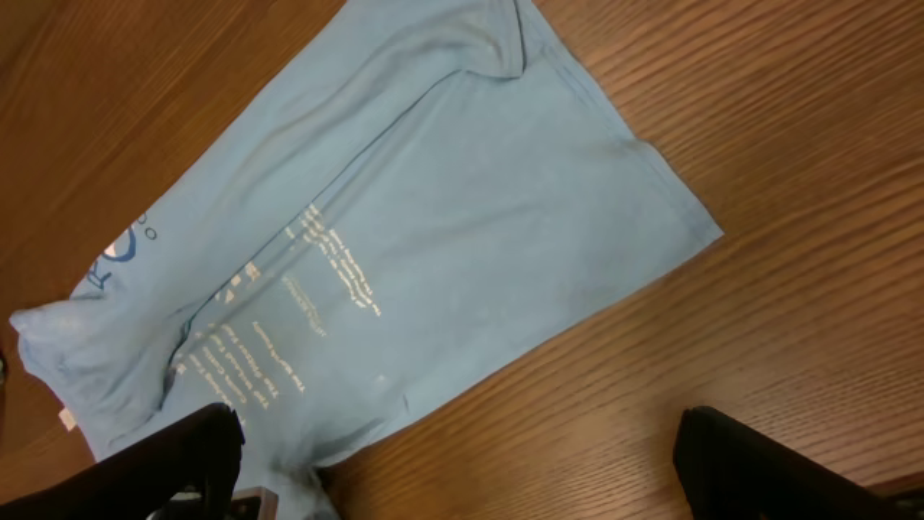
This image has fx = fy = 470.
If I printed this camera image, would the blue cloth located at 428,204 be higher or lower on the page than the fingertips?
higher
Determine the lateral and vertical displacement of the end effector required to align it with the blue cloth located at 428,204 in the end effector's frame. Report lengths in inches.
left: 1.1 in; down: 2.0 in
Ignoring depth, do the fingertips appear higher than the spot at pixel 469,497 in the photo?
yes
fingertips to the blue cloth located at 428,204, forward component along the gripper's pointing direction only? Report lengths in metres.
0.303 m
